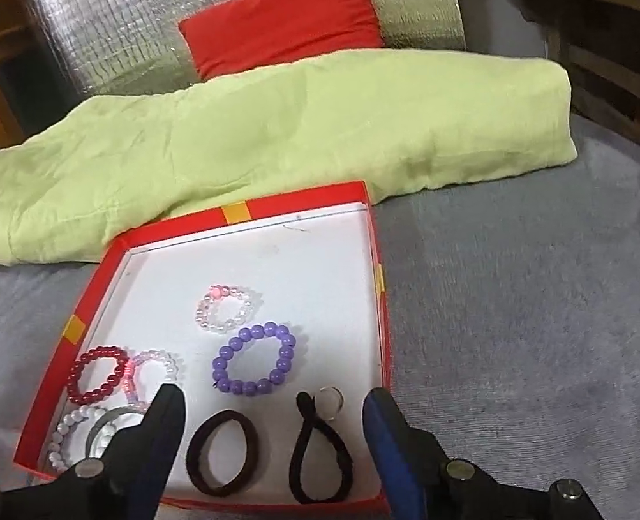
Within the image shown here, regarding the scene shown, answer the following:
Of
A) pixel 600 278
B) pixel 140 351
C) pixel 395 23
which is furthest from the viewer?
pixel 395 23

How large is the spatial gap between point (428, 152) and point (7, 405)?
0.46 meters

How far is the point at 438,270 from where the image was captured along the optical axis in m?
0.28

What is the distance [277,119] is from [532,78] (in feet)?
0.86

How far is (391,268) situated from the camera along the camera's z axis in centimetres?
29.5

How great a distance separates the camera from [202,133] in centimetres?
37.7

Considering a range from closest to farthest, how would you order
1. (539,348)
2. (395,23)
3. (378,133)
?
(539,348) → (378,133) → (395,23)

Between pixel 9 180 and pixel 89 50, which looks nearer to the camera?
pixel 9 180

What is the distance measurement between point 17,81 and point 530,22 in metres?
1.26

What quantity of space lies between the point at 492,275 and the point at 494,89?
0.577ft

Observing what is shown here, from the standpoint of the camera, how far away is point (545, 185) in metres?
0.33

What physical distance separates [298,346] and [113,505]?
0.19 metres

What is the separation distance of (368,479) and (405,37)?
0.84 m

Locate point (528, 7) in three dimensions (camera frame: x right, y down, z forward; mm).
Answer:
(504, -591, 682)

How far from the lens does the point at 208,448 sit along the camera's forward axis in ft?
0.68

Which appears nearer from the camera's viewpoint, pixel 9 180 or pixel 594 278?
pixel 594 278

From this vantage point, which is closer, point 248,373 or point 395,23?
point 248,373

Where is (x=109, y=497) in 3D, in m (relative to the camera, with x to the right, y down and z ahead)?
(-0.042, 0.049, 0.061)

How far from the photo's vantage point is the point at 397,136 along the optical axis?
331 mm

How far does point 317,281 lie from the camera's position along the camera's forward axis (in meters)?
0.29

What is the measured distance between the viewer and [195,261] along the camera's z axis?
0.35 m

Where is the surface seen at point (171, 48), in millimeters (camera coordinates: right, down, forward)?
(-333, -514, 789)

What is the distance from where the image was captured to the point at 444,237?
0.31 m
